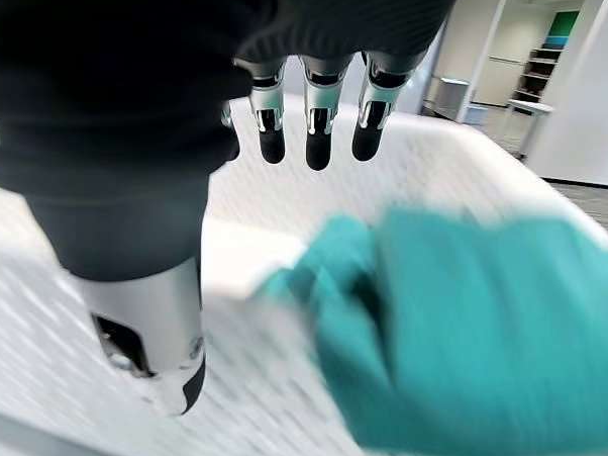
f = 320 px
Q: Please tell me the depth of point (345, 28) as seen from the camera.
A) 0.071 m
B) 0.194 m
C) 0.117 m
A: A
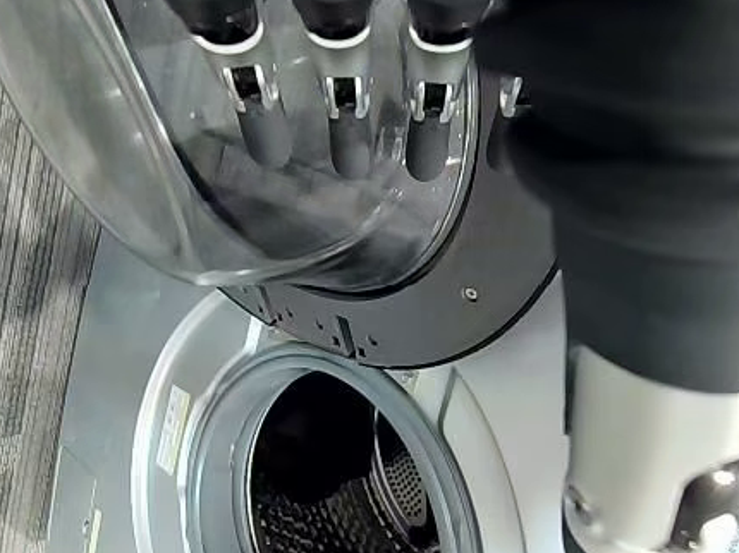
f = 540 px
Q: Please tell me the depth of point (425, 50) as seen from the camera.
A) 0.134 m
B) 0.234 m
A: A
